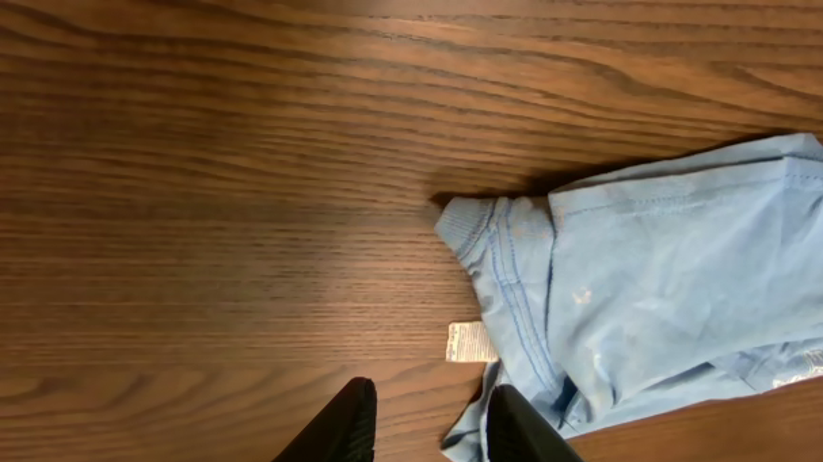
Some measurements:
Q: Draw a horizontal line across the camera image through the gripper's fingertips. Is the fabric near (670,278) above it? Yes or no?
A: Yes.
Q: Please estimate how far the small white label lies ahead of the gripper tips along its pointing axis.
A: Along where the gripper points, the separation between its tips and the small white label is 0.118 m.
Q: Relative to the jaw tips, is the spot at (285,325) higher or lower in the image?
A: In the image, the spot at (285,325) appears higher than the jaw tips.
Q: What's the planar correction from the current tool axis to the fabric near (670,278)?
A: In the gripper's own frame, pointing the fingers straight at the fabric near (670,278) calls for a shift of 0.114 m right and 0.035 m down.
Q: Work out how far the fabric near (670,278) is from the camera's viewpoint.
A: From the viewpoint of this photo, the fabric is 0.211 m away.
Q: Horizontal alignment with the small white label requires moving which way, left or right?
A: With respect to the fingers, the small white label is located on the right.
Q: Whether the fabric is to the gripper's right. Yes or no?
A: yes
